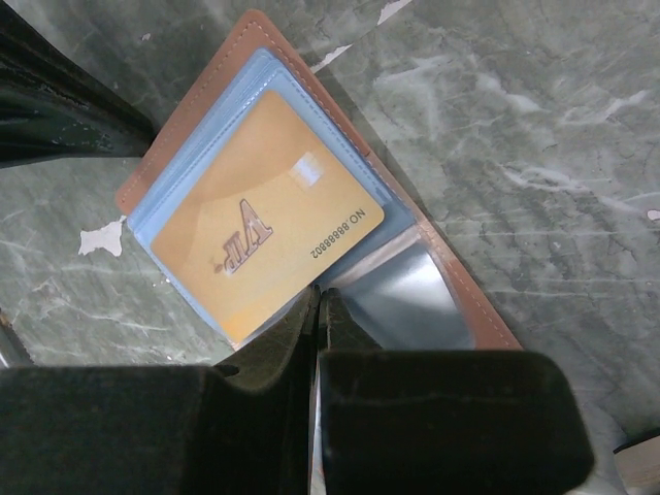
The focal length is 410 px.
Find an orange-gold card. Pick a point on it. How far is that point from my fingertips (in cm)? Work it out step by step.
Where the fingertips would meet: pixel (329, 290), depth ≈ 14.9 cm
Orange-gold card: pixel (275, 210), depth ≈ 13.6 cm
Ahead = object depth - fingertip depth = 13.6 - 14.9 = -1.3 cm
Right of the fingertips ≈ -1.8 cm
Down from the fingertips ≈ -2.8 cm
Distance = √(ahead² + right² + down²) = √((-1.3)² + (-1.8)² + (-2.8)²) = 3.6 cm
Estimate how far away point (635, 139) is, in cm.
10.4
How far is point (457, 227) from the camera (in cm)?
12.8
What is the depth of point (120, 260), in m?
0.197
